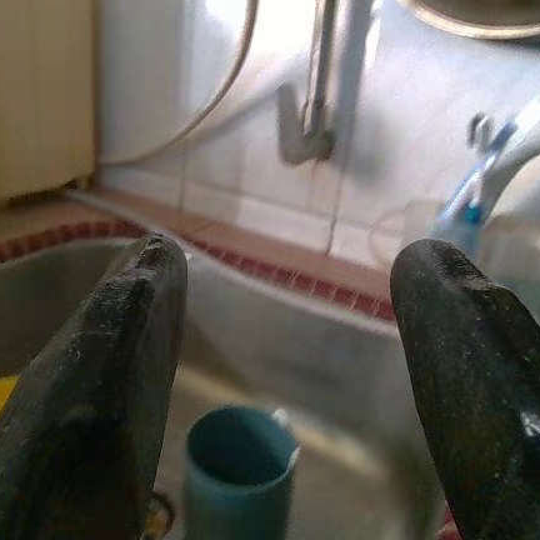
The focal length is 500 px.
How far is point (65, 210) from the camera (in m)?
0.55
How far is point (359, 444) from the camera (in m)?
0.43
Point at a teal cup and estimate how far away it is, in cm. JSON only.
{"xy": [240, 451], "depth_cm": 38.1}
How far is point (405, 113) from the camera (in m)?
0.44
